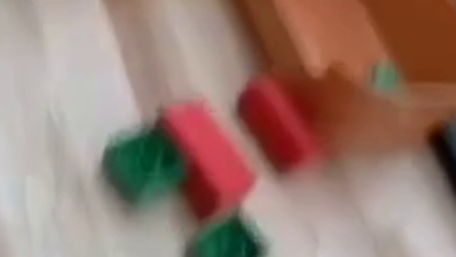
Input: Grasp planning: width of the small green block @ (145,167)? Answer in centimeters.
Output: I'd put it at 3.9 cm.
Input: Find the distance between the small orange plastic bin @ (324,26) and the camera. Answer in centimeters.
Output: Looks like 50.4 cm.
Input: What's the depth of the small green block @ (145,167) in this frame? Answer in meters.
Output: 0.338 m.
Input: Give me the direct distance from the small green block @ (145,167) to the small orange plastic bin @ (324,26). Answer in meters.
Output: About 0.227 m, straight-line.
